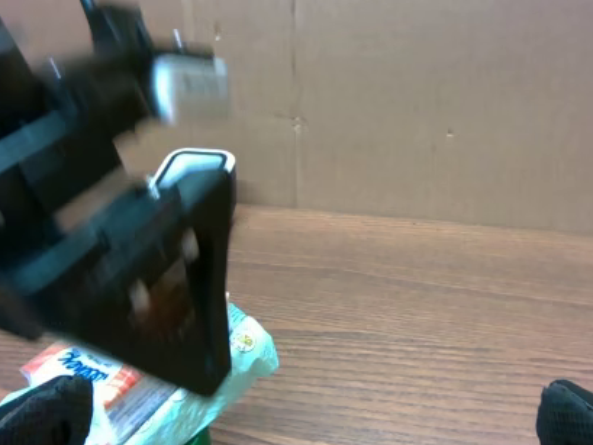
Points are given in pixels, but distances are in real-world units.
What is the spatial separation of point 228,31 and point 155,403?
1.661 ft

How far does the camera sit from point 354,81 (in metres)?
0.572

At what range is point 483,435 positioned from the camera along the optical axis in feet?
0.996

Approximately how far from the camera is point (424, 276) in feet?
1.606

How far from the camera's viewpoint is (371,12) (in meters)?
0.536

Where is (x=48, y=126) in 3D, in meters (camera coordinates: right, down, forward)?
(-0.068, -0.026, 0.132)

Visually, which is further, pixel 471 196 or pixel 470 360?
pixel 471 196

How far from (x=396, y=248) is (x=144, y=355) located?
44.8 cm

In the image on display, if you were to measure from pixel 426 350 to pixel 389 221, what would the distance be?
0.261 meters

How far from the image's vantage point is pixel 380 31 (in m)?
0.542

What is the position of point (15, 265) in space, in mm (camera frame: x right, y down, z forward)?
(-65, 10, 110)

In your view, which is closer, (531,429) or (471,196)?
(531,429)

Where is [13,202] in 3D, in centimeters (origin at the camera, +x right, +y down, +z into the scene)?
(-6.5, -0.5, 11.0)

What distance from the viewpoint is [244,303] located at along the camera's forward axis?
44.9cm

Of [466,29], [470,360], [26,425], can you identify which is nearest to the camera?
[26,425]

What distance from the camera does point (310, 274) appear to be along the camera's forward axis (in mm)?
496

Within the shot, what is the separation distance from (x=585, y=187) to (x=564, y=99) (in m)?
0.113

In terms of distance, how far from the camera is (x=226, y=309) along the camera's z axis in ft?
0.544

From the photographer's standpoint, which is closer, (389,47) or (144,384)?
(144,384)

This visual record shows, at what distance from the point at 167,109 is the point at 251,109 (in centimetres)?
45.3

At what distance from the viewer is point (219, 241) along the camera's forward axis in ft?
0.490

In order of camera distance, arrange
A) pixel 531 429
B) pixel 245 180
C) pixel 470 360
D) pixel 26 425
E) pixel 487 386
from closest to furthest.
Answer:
pixel 26 425 → pixel 531 429 → pixel 487 386 → pixel 470 360 → pixel 245 180

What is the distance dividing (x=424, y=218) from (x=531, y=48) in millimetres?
236
